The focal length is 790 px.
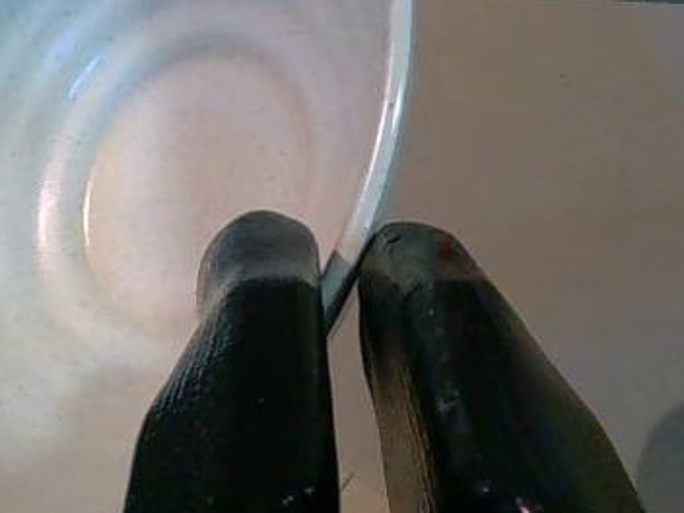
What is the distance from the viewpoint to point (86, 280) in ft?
0.59

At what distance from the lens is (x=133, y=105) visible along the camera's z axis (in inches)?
7.24

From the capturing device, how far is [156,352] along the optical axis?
0.532ft

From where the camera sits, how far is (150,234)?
17.4 cm

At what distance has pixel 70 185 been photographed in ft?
0.62

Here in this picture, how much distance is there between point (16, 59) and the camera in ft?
0.62

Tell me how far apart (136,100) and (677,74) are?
0.713 ft

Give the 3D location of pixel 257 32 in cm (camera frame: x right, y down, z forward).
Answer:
(-1.8, -4.6, 15.9)

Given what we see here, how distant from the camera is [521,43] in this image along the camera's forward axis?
1.133 ft

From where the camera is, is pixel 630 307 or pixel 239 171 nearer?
pixel 239 171

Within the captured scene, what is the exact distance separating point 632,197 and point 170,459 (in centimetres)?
34.3

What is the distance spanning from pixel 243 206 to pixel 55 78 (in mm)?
70

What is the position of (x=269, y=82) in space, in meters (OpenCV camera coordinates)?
(-0.015, -0.035, 0.158)

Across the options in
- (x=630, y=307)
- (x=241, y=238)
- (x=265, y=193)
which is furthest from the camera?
(x=630, y=307)

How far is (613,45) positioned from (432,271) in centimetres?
26.6

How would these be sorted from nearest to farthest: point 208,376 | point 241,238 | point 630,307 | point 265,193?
point 208,376 → point 241,238 → point 265,193 → point 630,307

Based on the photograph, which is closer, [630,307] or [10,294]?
[10,294]

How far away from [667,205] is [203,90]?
25.6 cm

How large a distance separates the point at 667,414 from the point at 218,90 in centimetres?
38.6

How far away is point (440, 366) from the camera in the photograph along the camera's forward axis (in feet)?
0.23

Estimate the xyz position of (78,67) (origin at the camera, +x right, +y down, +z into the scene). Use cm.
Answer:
(-6.6, -4.7, 18.8)

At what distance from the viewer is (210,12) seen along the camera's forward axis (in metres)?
0.17
